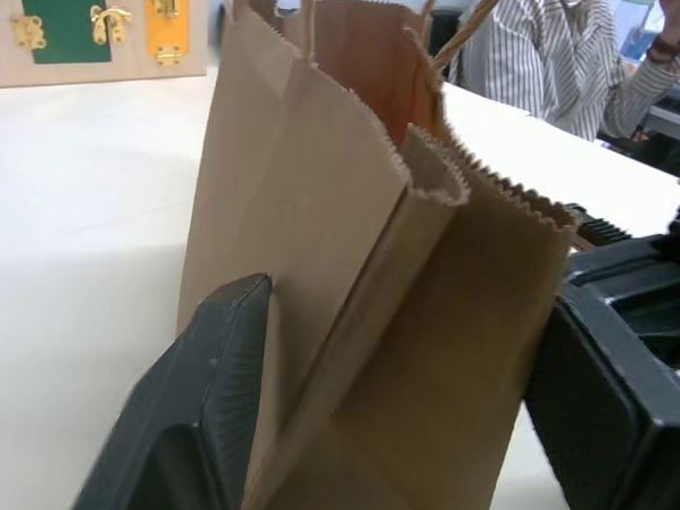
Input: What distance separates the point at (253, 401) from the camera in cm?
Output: 7.6
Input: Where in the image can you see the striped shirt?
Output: (562, 57)
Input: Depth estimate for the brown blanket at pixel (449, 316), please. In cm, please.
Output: not found
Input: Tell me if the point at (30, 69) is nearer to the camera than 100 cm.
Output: yes
